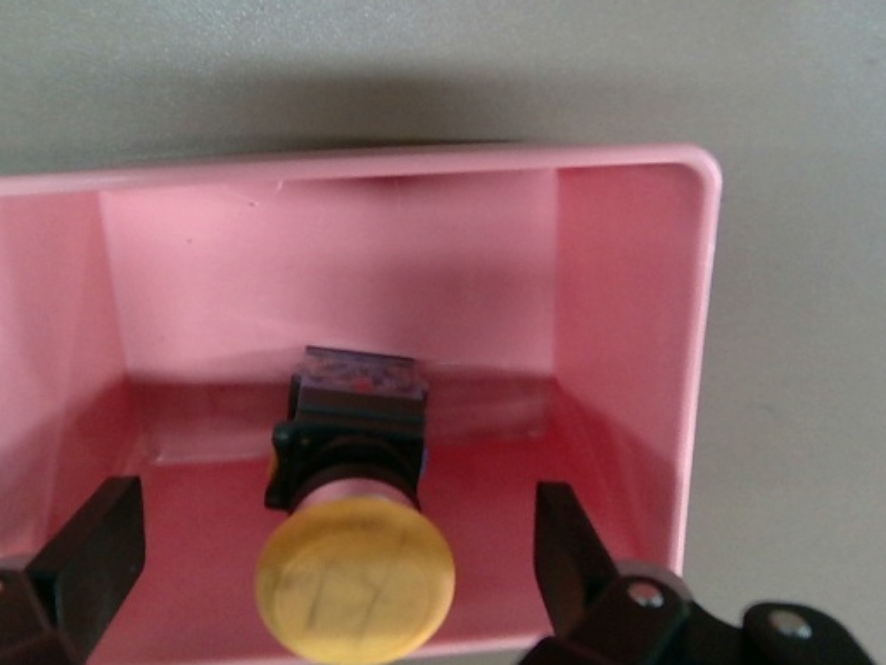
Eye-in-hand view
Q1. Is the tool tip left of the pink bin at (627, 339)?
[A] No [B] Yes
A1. [B]

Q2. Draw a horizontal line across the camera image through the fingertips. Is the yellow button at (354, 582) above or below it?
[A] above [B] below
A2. [B]

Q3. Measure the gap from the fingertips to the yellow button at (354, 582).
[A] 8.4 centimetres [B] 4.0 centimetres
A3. [B]

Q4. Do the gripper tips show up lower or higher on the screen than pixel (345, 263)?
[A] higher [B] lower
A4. [B]

